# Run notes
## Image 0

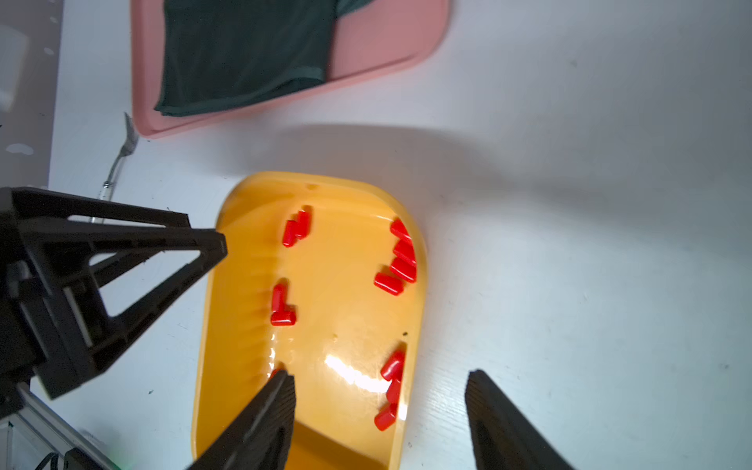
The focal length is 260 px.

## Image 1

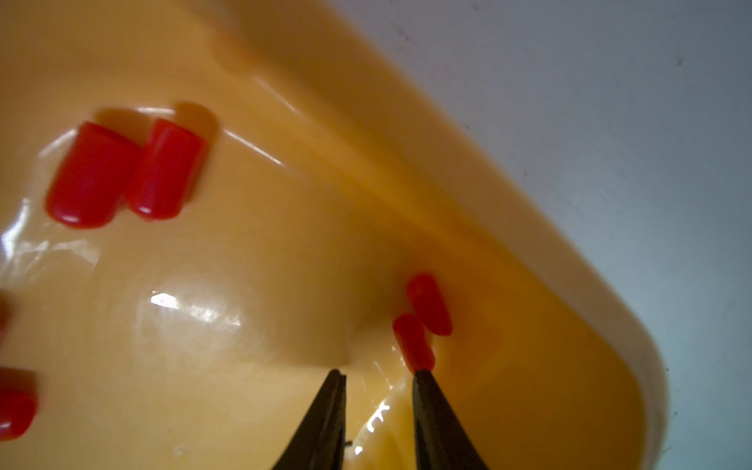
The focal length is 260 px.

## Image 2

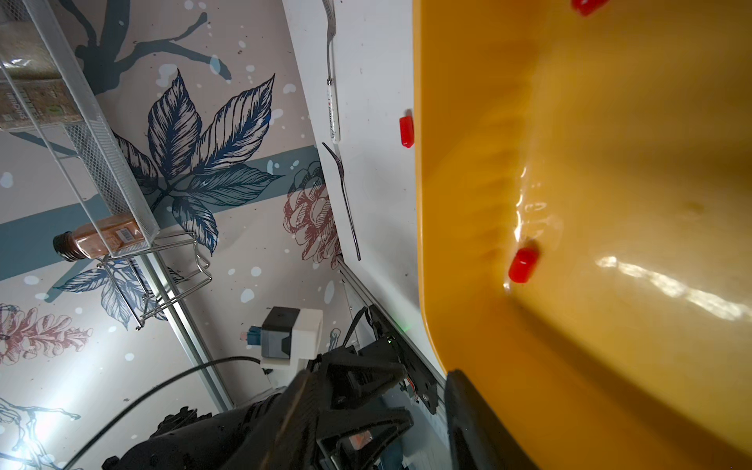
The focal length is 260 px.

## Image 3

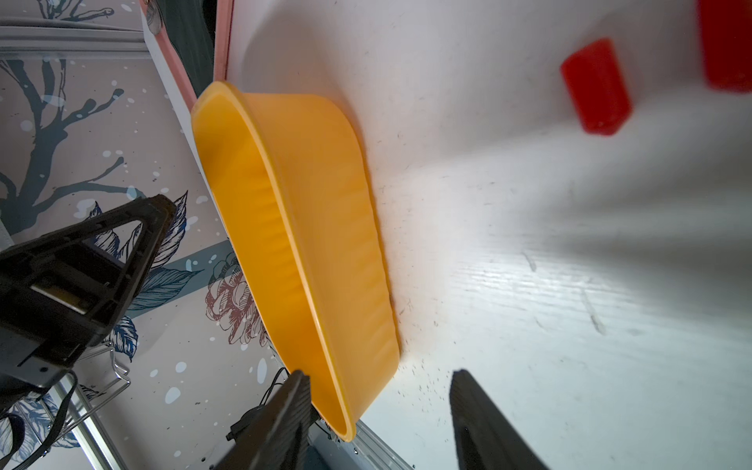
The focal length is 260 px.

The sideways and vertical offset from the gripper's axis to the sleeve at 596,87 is 6.2 centimeters to the right and 8.9 centimeters up.
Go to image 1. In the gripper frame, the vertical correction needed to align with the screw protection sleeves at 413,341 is 0.8 centimeters up.
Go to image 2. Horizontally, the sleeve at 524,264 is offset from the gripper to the right.
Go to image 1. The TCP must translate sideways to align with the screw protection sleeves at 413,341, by 1.4 centimeters to the right.
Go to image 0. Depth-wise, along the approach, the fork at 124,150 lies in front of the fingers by 28.6 centimeters.
